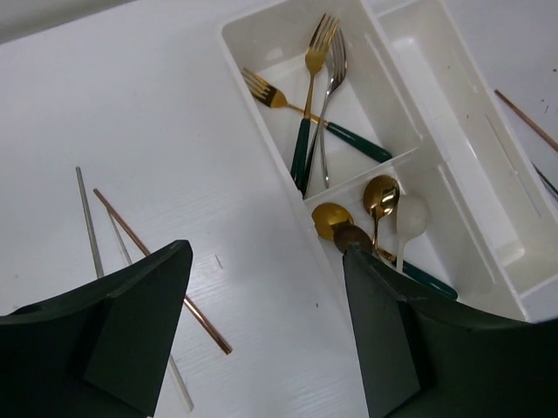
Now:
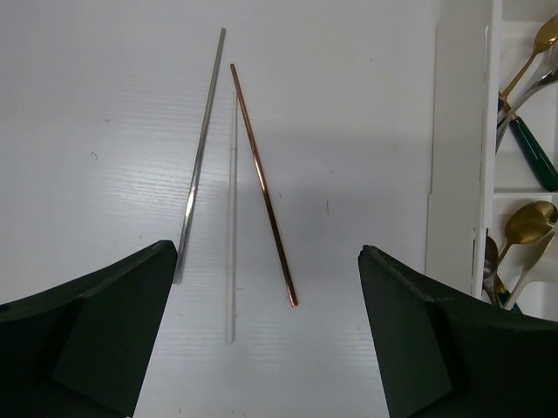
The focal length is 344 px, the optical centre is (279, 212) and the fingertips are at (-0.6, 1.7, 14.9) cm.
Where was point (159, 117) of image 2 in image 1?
[55, 254]
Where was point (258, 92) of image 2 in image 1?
[124, 200]
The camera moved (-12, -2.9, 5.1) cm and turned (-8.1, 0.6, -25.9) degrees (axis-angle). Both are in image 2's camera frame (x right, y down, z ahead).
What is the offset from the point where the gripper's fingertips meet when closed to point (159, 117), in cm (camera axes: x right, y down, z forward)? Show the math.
Match in image 1: (55, 254)
Lens distortion: small
Without the rotation = (55, 254) rotated by (8.1, -0.6, 25.9) degrees = (62, 102)
Parallax in x = 62 - 159 = -97 px
Pixels from centre = 62 - 279 = -217 px
Depth = (focal length * move right - pixels from centre * move ahead) / parallax = (344 * (-12) - (-217) * 5.1) / (-97) = (-4128 - (-1106.7)) / (-97) = -3021.3 / (-97) = 31.1 cm
Right of the camera = (x - centre x) * depth / focal length = (159 - 279) * 31.1 / 344 = -10.8 cm
Down from the camera = (y - centre y) * depth / focal length = (117 - 212) * 31.1 / 344 = -8.6 cm
From the fingertips = (right, down, depth) - fingertips = (-10.8, -8.6, 31.1) - (-0.6, 1.7, 14.9) = (-10.2, -10.3, 16.2) cm
Between the fingers? no
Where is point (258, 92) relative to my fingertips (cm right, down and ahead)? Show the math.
Match in image 1: (124, 200)
Lens distortion: small
Without the rotation = (124, 200) rotated by (8.1, -0.6, 25.9) degrees = (148, 82)
Parallax in x = 148 - 258 = -110 px
Pixels from centre = 148 - 279 = -131 px
Depth = (focal length * move right - pixels from centre * move ahead) / parallax = (344 * (-12) - (-131) * 5.1) / (-110) = (-4128 - (-668.1)) / (-110) = -3459.9 / (-110) = 31.5 cm
Right of the camera = (x - centre x) * depth / focal length = (258 - 279) * 31.5 / 344 = -1.9 cm
Down from the camera = (y - centre y) * depth / focal length = (92 - 212) * 31.5 / 344 = -11.0 cm
From the fingertips = (right, down, depth) - fingertips = (-1.9, -11.0, 31.5) - (-0.6, 1.7, 14.9) = (-1.3, -12.7, 16.6) cm
Between the fingers? no
